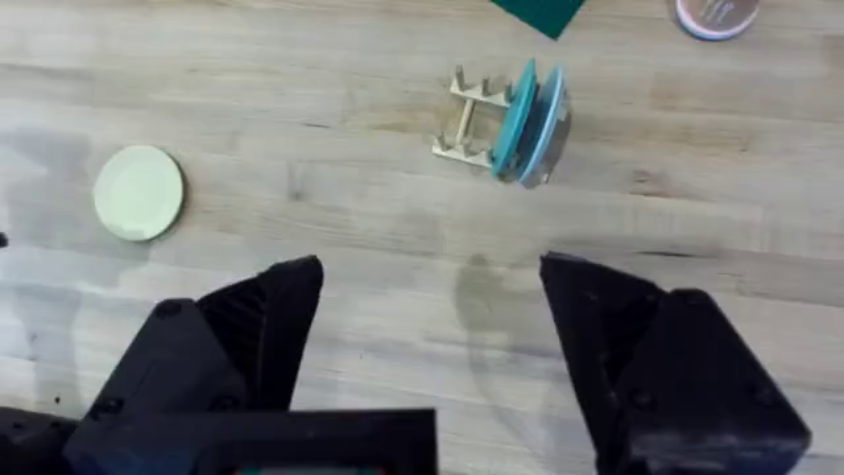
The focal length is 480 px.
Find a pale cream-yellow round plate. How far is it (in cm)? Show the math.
Location: (139, 186)
Endpoints: (105, 227), (172, 160)
Apparent size = sqrt((172 - 105)^2 + (227 - 160)^2) = 95 px
Physical size ≈ 11.8 cm
Depth = focal length * physical size / apparent size = 480 * 11.8 / 95 = 59.6 cm
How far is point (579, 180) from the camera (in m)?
0.513
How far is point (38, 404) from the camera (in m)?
0.583
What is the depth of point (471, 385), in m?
0.513
